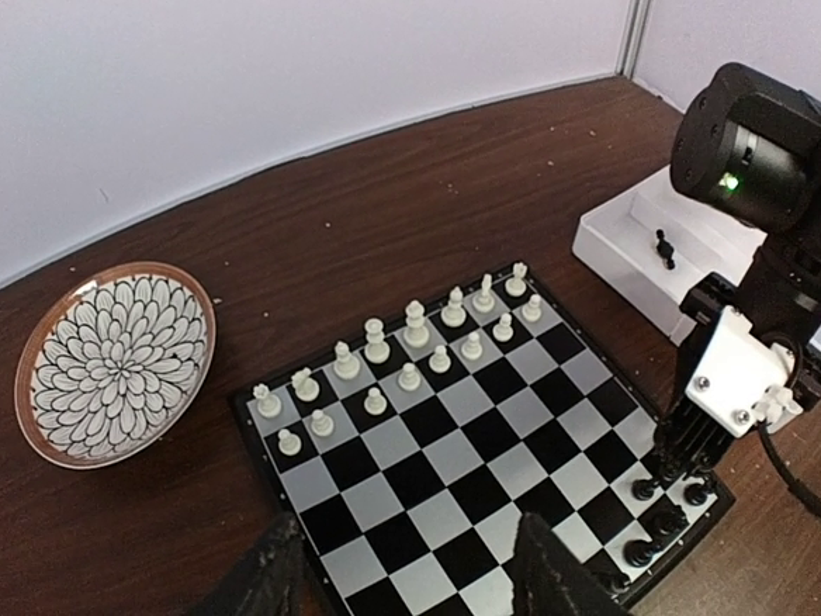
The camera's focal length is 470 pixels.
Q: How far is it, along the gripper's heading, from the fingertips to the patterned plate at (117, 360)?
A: 246 millimeters
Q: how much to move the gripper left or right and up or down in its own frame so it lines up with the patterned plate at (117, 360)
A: 260 millimeters left and 122 millimeters down
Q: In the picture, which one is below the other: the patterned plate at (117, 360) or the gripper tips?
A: the gripper tips
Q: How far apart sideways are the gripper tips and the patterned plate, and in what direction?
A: 260 millimeters left
